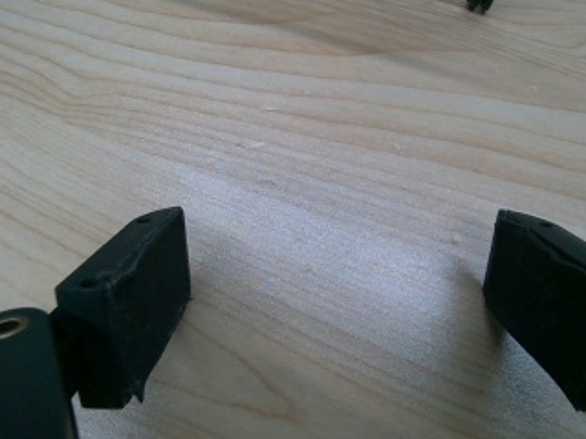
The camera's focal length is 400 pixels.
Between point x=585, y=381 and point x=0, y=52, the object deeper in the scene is point x=0, y=52.
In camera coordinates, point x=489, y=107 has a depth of 0.130 meters.
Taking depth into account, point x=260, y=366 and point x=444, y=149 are 0.084 meters apart.
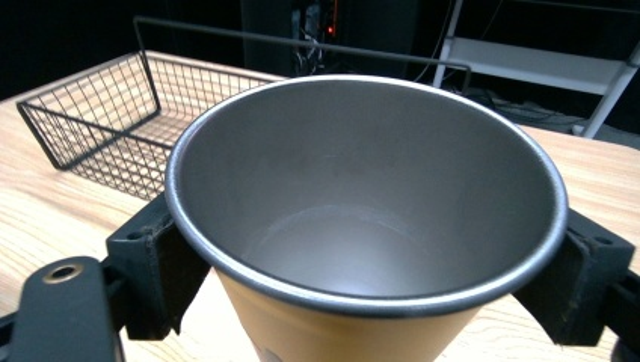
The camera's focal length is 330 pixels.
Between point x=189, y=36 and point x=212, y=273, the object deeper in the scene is point x=189, y=36.
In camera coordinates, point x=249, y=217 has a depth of 0.103 meters.
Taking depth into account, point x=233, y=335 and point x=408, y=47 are 1.532 meters apart.
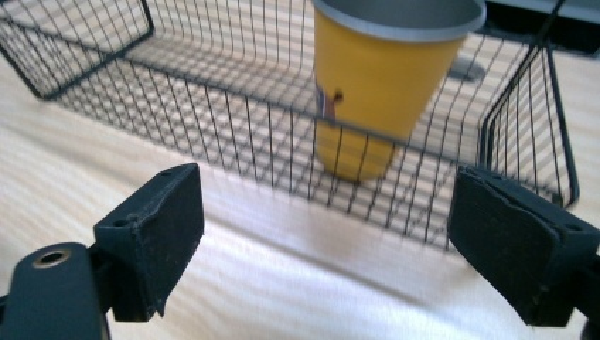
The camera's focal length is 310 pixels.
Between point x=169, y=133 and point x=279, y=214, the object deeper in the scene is point x=169, y=133.
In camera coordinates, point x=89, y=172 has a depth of 0.222 meters.
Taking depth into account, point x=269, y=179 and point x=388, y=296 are 0.108 meters apart.
